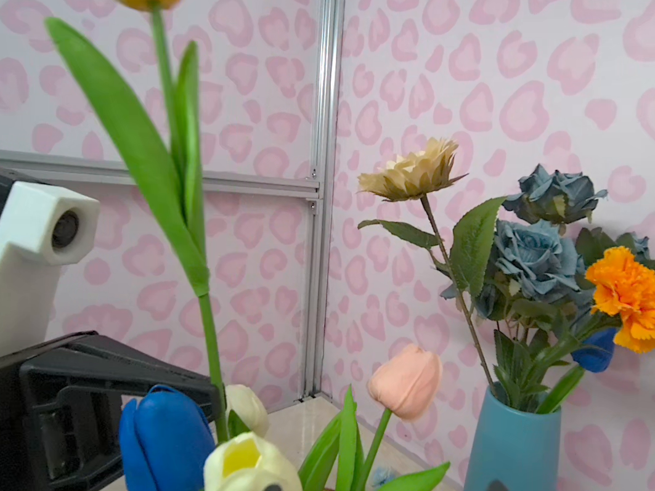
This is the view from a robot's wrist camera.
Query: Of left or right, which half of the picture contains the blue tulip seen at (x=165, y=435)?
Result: left
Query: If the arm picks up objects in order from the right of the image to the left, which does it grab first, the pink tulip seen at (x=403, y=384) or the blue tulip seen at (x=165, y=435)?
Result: the pink tulip
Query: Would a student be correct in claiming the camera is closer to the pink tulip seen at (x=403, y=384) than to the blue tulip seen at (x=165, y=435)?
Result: no
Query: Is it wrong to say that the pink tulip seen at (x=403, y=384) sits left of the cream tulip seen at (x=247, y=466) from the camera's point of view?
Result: yes
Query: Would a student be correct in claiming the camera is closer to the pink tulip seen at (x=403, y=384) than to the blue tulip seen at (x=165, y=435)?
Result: no
